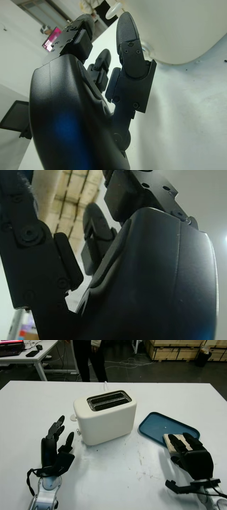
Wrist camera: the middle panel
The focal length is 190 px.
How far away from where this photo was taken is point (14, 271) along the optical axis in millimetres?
69

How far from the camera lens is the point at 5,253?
0.070m

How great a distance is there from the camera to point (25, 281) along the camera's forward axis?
0.227 ft

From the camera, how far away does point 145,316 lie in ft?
0.184
